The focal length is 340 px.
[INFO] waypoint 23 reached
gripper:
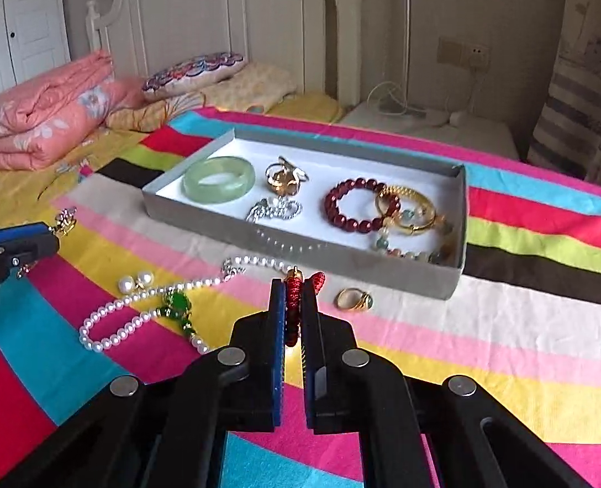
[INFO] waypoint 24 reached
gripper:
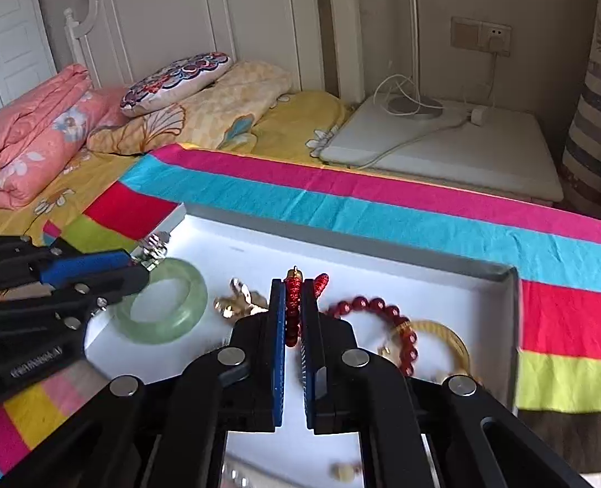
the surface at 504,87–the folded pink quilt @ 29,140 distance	141 cm
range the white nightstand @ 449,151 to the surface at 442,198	40 cm
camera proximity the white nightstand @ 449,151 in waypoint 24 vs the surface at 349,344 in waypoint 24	The surface at 349,344 in waypoint 24
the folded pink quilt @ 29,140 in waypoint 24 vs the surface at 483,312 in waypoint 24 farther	The folded pink quilt @ 29,140 in waypoint 24
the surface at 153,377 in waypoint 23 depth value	19 cm
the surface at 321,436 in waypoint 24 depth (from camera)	18 cm
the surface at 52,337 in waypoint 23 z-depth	21 cm
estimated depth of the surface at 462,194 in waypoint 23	30 cm
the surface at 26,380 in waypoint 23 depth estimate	17 cm
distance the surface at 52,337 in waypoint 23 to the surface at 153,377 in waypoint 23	10 cm
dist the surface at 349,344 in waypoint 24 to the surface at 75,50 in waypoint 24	203 cm
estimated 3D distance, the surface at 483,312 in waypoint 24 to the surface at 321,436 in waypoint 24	14 cm
